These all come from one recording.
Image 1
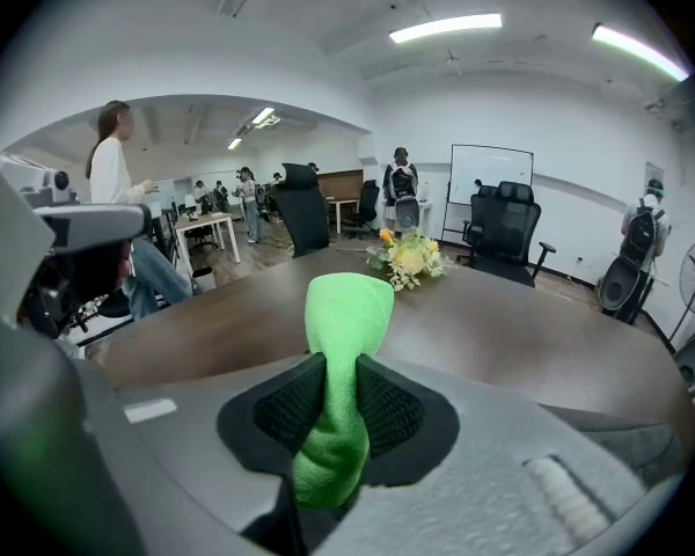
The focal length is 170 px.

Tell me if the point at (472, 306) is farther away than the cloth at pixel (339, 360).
yes
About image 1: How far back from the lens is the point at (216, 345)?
0.224 metres
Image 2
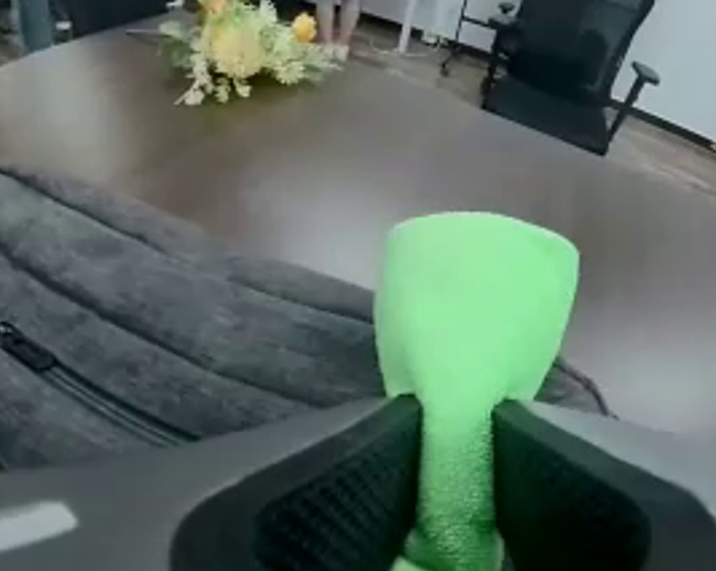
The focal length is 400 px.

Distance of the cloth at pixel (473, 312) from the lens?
0.109 metres
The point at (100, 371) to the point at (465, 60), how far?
3.288 metres
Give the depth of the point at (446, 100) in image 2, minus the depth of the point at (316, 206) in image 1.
-0.757 metres
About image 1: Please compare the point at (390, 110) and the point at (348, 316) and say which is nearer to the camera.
the point at (348, 316)
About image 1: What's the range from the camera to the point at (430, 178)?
2.662 metres
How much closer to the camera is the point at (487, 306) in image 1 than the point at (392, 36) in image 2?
2.646 metres
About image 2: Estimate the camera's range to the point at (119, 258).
0.206 metres
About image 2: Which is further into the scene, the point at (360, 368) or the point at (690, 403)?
the point at (690, 403)
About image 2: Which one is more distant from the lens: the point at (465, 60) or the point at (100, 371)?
the point at (465, 60)
